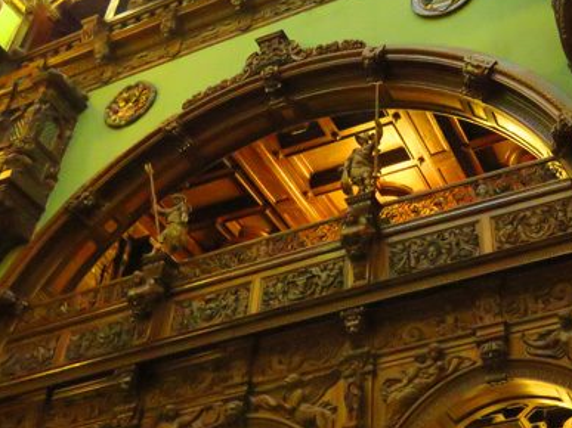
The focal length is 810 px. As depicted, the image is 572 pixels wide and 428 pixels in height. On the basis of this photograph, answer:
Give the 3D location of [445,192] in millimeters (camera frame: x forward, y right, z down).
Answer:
(8029, 1603, -211)

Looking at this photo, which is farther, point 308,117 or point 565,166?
point 308,117

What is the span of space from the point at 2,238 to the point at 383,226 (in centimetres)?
515

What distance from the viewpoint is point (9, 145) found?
1122cm

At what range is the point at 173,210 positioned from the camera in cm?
972

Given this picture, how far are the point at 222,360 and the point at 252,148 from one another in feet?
14.0

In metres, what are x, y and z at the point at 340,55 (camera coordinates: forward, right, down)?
(9.78, 0.67, -1.94)

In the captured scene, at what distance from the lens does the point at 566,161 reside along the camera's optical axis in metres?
7.40

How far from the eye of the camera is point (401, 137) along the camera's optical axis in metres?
11.2

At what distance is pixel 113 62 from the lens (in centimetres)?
1257

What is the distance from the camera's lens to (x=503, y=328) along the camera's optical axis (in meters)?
6.67

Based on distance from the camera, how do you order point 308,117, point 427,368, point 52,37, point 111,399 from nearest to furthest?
point 427,368 → point 111,399 → point 308,117 → point 52,37

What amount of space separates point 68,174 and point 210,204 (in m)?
2.41

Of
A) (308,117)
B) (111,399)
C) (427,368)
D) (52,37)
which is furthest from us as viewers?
(52,37)

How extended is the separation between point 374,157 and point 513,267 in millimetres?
2271

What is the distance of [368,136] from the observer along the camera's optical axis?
30.6 ft

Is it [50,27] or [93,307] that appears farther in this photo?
[50,27]

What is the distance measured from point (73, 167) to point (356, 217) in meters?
4.89

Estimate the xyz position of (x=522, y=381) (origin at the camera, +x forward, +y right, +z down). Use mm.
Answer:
(6415, 1889, 1341)

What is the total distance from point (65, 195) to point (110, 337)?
8.74ft

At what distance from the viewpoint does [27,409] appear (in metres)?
9.04

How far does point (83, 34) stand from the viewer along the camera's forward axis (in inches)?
513

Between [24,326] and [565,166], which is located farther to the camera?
[24,326]
